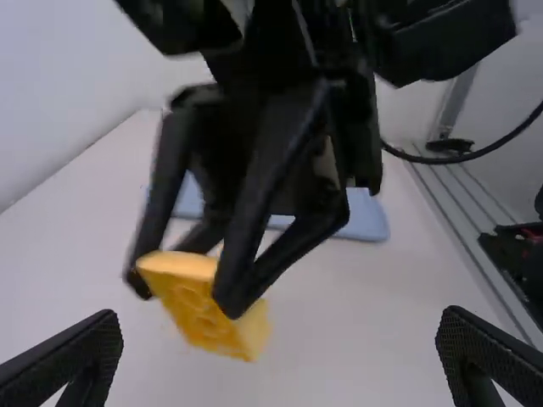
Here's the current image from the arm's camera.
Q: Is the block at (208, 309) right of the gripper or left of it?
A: left
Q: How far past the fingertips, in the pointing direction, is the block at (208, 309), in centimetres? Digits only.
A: 1.1
